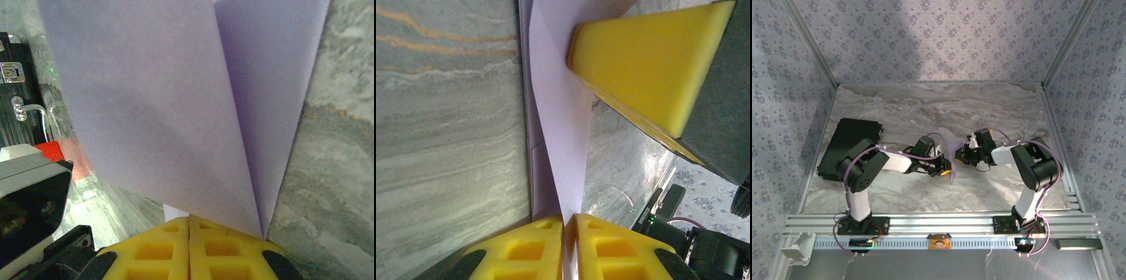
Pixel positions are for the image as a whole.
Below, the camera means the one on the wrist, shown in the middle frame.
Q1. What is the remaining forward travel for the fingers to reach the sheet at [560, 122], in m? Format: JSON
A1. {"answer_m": 0.008}

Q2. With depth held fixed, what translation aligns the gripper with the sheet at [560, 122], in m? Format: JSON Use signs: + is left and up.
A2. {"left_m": 0.003, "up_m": 0.042}

